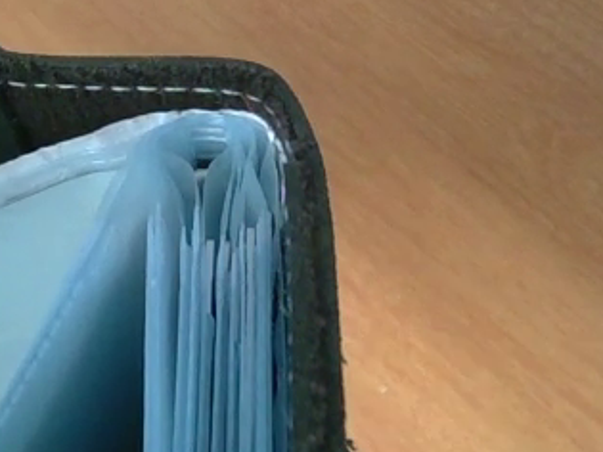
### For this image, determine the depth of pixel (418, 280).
Roughly 35.7cm.

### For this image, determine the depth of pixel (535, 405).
Roughly 33.3cm.

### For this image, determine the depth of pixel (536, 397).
Roughly 33.3cm.

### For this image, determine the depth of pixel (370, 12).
Roughly 39.9cm.

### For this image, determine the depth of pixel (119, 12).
Roughly 43.7cm.

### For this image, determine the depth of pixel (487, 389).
Roughly 33.9cm.

